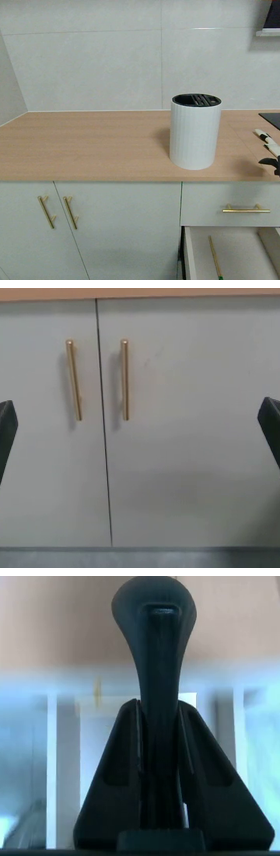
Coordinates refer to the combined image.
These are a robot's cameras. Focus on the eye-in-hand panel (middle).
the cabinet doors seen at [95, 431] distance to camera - 0.613 m
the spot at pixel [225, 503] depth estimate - 0.785 m
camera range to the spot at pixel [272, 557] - 0.984 m
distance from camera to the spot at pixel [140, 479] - 0.710 m
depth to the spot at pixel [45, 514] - 0.770 m
